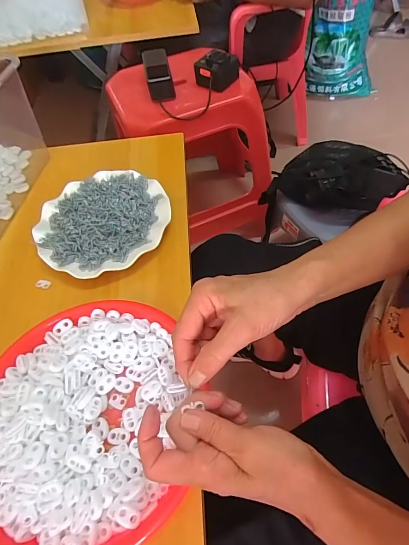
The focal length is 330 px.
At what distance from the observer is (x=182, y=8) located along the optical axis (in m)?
0.895

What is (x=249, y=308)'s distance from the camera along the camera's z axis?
0.252m

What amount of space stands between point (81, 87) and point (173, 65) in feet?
2.868

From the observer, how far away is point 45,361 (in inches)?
14.63

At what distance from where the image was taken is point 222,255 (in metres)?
0.499

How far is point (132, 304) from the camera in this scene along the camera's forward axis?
396mm

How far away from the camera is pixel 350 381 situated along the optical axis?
1.641ft

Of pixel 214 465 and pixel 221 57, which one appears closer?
pixel 214 465

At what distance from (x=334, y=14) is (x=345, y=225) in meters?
0.954

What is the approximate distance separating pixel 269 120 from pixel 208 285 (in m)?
1.150

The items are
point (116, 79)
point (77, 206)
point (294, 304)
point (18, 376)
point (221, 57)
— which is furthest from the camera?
point (116, 79)

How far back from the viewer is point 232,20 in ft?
2.909

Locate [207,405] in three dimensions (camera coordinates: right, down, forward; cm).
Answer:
(0.4, 10.6, 26.2)

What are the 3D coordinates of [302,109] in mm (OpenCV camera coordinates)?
(362, -588, 1144)

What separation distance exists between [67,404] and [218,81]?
66.8 cm

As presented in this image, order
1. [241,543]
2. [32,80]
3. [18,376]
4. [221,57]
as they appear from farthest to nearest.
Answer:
[32,80]
[221,57]
[18,376]
[241,543]

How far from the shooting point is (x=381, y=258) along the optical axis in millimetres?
307

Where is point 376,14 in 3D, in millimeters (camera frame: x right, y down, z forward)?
(899, -1339, 1595)

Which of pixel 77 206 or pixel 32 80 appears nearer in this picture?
pixel 77 206

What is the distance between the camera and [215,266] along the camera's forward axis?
49.7 cm

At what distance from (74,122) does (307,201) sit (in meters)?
1.348

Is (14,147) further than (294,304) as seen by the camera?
Yes

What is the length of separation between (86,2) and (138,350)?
102.2 cm
